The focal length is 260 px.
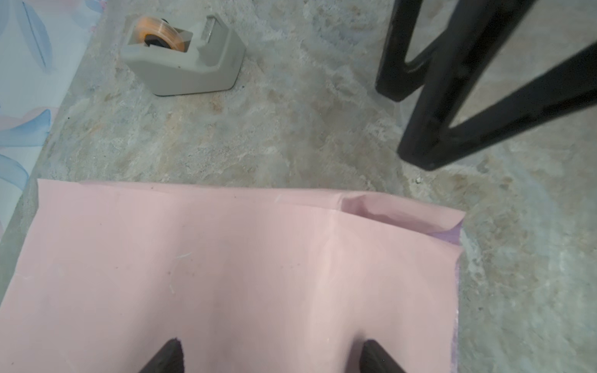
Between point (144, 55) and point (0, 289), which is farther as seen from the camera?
point (0, 289)

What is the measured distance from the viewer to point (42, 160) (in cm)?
33.0

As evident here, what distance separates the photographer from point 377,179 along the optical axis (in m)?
0.189

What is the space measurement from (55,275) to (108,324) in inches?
2.22

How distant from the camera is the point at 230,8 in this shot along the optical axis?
0.304m

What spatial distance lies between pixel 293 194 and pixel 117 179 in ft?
0.834

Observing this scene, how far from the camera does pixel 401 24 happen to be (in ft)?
0.381

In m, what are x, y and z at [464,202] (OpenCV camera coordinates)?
(0.101, 0.010, 0.169)

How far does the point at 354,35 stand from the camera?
23.7cm

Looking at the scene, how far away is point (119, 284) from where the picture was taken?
0.422 ft

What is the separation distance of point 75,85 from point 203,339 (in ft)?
1.439

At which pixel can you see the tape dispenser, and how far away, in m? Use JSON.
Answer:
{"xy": [183, 60], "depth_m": 0.245}

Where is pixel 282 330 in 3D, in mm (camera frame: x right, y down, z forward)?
(-7, 53, 97)

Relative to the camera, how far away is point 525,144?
17.2cm

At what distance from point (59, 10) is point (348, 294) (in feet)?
1.856

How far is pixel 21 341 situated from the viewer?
134 millimetres

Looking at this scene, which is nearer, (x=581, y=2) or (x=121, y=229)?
(x=121, y=229)

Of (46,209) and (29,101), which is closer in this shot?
(46,209)
